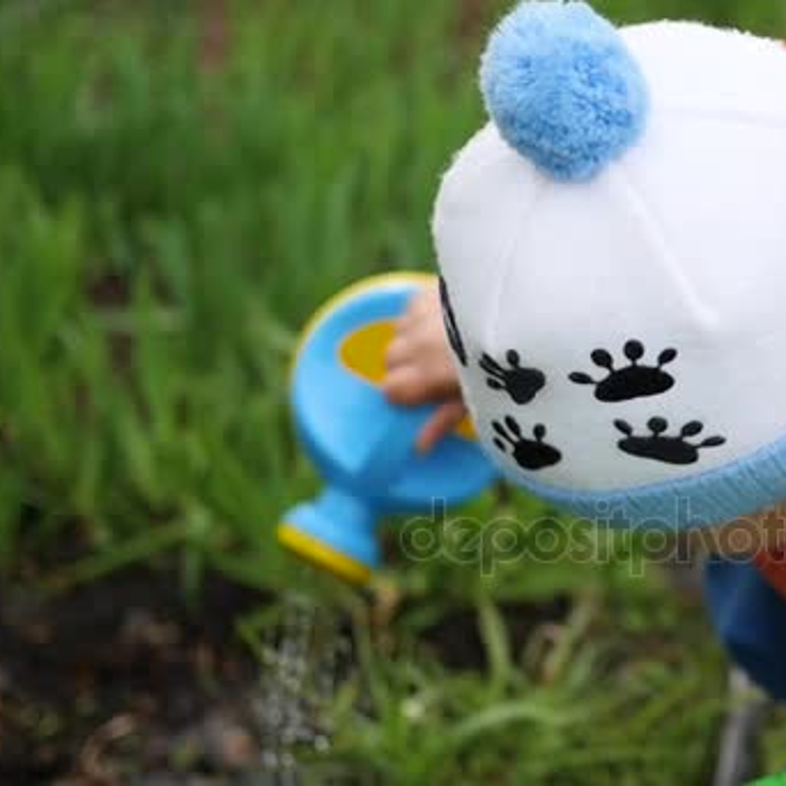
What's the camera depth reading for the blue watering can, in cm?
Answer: about 103.6 centimetres
